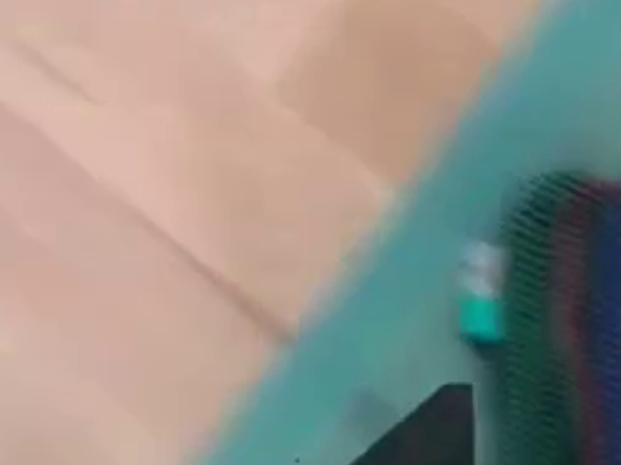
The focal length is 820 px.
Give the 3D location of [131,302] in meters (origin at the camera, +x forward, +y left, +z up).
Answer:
(0.229, 0.045, -0.019)

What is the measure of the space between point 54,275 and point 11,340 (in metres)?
0.021

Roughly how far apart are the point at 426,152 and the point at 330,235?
0.033m

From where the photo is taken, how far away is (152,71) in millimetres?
236

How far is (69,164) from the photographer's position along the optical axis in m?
0.239

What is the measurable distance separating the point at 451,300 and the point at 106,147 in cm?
10.2

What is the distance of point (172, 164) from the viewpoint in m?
0.231

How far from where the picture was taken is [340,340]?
21.2 centimetres

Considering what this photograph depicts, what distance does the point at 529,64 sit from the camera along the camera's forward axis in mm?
208

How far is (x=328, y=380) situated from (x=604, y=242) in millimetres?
79

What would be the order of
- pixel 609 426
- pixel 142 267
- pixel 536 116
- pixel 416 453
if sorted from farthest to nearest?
pixel 142 267 > pixel 536 116 > pixel 609 426 > pixel 416 453

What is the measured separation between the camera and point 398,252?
0.211 metres

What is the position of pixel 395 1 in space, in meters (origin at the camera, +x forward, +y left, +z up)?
(0.220, -0.024, 0.061)

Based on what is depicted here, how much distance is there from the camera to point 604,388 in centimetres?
17.5

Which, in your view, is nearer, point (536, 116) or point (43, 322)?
point (536, 116)

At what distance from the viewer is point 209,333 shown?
22.2cm

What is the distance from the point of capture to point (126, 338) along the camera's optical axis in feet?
0.749

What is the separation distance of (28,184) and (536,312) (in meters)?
0.141

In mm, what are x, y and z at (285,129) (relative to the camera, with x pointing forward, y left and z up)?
(224, 5, 27)

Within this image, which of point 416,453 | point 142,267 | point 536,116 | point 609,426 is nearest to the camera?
point 416,453

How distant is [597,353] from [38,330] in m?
0.147

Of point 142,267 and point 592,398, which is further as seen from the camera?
point 142,267
